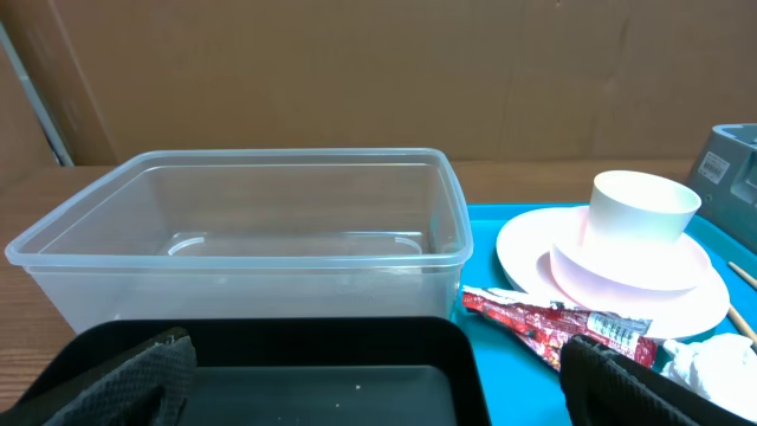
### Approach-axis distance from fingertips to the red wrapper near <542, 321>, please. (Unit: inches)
Approx. 6 in

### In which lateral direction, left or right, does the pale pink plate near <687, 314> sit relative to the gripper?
Right

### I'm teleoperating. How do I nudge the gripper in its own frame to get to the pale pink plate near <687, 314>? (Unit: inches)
9 in right, then 5 in down, then 6 in forward

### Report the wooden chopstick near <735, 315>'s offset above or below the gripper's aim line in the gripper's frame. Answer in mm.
137 mm down

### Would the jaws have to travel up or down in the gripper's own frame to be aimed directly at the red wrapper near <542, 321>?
Down

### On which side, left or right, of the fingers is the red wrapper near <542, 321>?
Right

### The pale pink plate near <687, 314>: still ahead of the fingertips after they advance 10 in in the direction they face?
No

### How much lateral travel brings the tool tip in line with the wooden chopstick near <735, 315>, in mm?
288 mm right

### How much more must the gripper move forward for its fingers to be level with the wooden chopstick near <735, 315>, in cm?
Approx. 17 cm

